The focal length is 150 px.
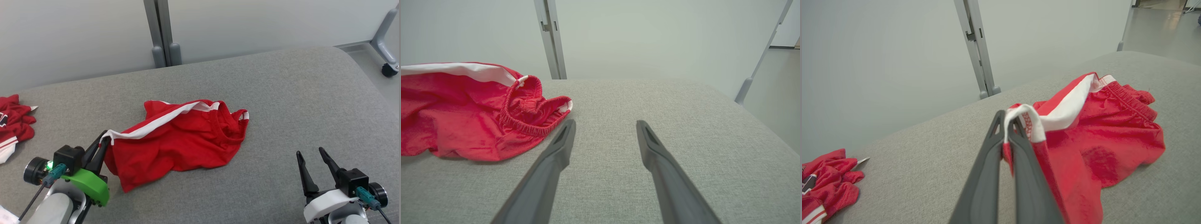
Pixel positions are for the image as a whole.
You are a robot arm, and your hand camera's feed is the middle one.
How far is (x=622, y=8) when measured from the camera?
610 mm

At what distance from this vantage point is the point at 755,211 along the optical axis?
0.519ft

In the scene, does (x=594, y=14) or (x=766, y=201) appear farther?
(x=594, y=14)

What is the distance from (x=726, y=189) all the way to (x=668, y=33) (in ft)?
2.17

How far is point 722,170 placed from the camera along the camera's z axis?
0.20m

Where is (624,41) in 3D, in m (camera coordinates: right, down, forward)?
(0.104, -0.310, 0.678)

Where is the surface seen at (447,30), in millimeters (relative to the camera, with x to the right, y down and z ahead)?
(-680, -361, 643)

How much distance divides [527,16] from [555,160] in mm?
740

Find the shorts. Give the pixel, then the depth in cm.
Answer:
(462, 118), 23.3 cm

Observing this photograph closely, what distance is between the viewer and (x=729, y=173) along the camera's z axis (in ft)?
0.64

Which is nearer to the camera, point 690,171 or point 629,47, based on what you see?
point 690,171

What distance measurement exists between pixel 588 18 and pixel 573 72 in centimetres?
24.6

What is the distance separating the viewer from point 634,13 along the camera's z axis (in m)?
0.62

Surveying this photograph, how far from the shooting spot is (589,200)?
17.4cm

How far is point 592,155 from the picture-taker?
0.22 metres

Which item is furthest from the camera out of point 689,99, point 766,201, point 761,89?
point 761,89

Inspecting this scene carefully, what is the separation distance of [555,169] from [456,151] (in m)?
0.21

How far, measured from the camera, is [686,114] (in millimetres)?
299
